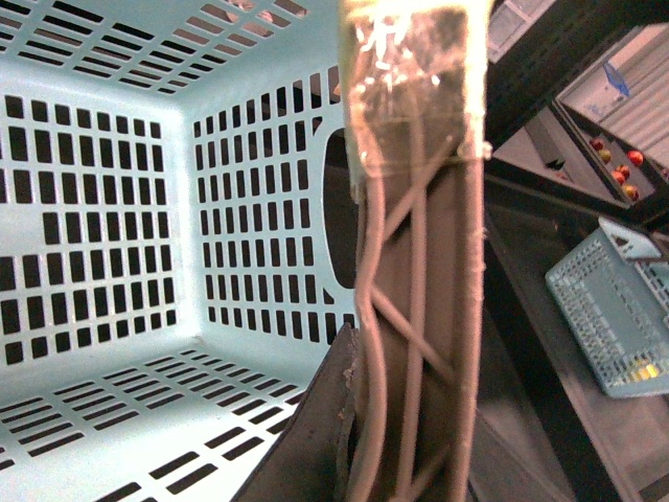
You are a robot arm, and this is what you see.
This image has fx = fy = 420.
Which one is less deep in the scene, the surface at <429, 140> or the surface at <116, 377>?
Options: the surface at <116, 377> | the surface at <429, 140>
the surface at <429, 140>

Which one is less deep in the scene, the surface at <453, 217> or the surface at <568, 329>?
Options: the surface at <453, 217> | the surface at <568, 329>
the surface at <453, 217>

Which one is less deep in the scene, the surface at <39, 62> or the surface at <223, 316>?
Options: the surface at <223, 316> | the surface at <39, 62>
the surface at <39, 62>

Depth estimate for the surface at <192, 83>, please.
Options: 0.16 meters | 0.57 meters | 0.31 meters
0.31 meters

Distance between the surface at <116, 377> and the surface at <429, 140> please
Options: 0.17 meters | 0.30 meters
0.30 meters

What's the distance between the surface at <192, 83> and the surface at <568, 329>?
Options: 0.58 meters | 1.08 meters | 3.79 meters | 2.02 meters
1.08 meters

